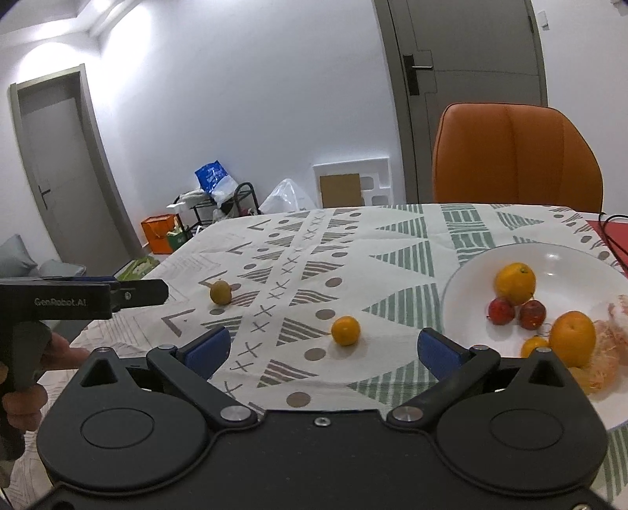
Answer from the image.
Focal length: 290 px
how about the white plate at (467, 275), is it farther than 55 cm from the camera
No.
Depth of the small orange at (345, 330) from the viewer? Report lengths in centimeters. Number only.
23.4
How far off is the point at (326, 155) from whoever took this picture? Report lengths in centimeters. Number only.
166.3
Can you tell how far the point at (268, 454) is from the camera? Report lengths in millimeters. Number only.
45
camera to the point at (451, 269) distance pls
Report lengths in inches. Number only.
11.6
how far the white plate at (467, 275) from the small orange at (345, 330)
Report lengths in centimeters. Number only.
11.6
